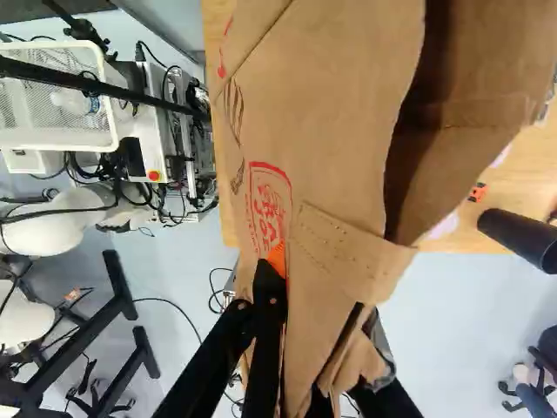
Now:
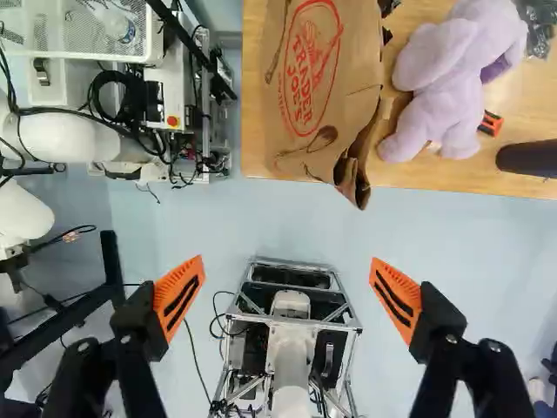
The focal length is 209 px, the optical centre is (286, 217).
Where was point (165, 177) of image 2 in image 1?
[155, 218]
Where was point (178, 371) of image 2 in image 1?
hidden
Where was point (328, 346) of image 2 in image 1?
hidden
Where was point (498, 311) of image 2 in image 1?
[487, 307]
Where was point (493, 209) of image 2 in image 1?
hidden
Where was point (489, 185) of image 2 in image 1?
[469, 246]
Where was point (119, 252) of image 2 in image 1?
[123, 269]
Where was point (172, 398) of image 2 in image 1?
hidden
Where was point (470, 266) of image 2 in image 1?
[461, 269]
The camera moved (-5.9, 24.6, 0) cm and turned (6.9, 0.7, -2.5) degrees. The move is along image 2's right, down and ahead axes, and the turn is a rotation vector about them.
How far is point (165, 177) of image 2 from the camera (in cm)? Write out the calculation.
Match in image 1: (155, 218)
Lens distortion: small
Without the rotation = (155, 218) rotated by (-6.9, -0.7, 2.5) degrees = (150, 238)
Disparity in y = 238 - 177 = 61 px
Pixels from centre = 238 - 217 = 21 px
Depth = (focal length * move down - pixels from centre * move ahead) / disparity = (209 * 24.6 - 21 * 0) / 61 = (5141.4 - 0) / 61 = 5141.4 / 61 = 84.3 cm
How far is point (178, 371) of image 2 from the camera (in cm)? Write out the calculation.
Match in image 1: hidden, so can't triangulate
Depth: about 160.7 cm
